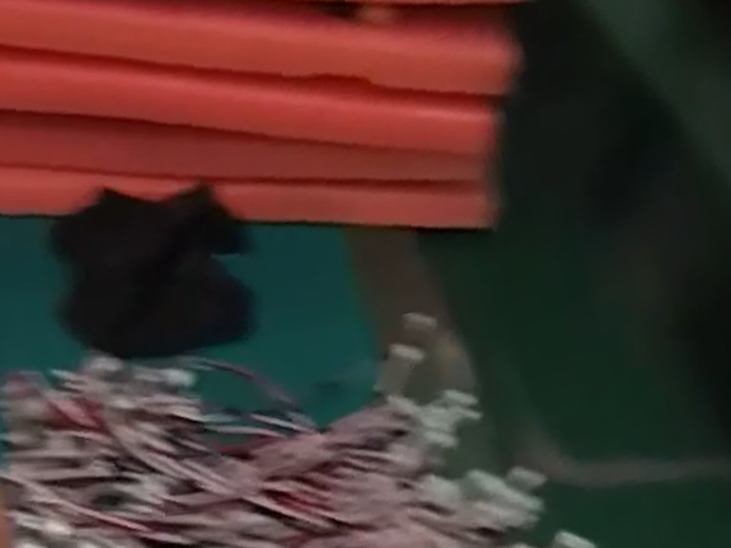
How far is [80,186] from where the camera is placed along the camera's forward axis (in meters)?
0.67

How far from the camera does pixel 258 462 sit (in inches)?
19.74

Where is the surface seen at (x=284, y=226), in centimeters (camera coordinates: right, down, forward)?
(-5.7, -3.1, 68.9)

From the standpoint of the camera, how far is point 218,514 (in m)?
0.47

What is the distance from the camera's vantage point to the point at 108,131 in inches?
25.45

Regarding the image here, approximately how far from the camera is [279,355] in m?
0.67

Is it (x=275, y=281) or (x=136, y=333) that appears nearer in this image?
(x=136, y=333)

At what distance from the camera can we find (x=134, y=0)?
59.8 centimetres

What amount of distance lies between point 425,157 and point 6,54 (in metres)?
0.27

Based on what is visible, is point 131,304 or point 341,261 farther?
point 341,261

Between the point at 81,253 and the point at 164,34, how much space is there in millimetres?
143

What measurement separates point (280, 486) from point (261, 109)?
254 millimetres

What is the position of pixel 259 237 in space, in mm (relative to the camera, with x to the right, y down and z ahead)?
(-72, -24, 676)

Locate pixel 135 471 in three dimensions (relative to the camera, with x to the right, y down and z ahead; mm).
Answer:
(-112, 95, 473)

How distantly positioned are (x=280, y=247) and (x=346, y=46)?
14.0 centimetres

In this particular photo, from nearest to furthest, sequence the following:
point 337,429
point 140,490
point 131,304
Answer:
point 140,490 < point 337,429 < point 131,304

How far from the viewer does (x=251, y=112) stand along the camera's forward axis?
2.097ft

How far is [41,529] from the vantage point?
431 mm

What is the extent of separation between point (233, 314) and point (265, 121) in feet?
0.41

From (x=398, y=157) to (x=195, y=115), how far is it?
0.430ft

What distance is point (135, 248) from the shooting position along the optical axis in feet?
1.99

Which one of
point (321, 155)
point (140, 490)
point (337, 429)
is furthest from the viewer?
point (321, 155)
